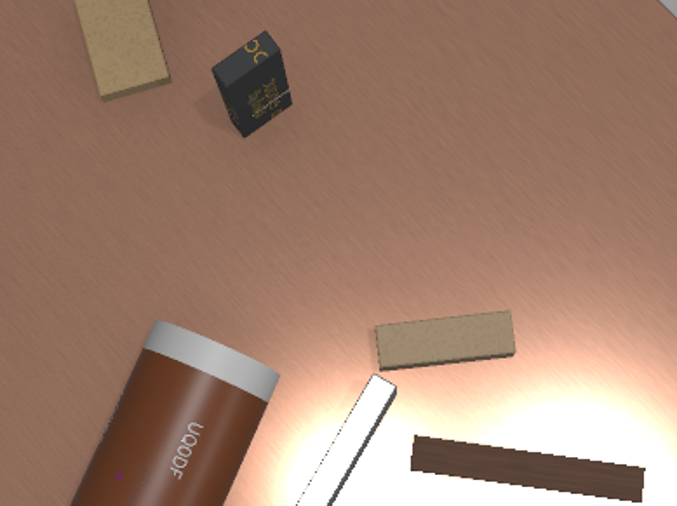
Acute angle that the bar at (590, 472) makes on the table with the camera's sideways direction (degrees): 8
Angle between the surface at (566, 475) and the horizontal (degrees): 0
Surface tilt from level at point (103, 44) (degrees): 0
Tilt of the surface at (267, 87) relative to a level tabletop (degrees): 90
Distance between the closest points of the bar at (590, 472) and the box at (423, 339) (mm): 35
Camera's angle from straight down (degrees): 12
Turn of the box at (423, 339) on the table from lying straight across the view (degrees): 6
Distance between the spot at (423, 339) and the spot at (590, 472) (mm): 106
